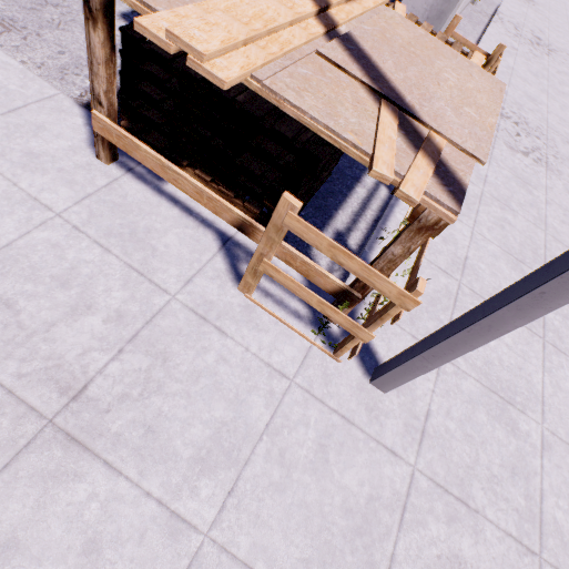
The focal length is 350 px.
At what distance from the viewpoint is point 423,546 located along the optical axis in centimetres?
267

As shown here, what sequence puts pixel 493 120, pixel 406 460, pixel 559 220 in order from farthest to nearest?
pixel 559 220 > pixel 493 120 > pixel 406 460

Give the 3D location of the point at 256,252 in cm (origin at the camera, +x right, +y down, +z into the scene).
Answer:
(-23, -25, 285)

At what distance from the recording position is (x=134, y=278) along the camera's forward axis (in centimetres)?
298

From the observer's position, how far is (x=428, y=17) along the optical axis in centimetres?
686

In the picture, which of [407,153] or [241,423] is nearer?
[407,153]

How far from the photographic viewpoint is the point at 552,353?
176 inches

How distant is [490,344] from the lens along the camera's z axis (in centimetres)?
416

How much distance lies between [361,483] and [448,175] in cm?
236

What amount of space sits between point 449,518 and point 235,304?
2.48 meters

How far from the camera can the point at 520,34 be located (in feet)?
47.3

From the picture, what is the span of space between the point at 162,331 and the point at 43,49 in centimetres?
414

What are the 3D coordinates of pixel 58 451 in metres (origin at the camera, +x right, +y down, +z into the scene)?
(-1.43, 1.06, 2.16)

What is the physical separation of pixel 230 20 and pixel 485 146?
206 centimetres

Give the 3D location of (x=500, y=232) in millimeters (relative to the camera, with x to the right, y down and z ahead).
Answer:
(3312, -790, 5621)

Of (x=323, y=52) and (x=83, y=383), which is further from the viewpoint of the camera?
(x=323, y=52)

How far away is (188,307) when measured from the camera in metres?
3.02

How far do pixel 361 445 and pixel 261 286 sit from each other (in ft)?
5.37

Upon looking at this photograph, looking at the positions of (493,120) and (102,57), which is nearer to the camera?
(102,57)

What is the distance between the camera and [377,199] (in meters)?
5.18

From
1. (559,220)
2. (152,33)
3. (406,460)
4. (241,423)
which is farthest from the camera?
(559,220)

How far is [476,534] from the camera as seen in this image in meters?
2.88

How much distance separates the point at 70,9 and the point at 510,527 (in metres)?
7.97
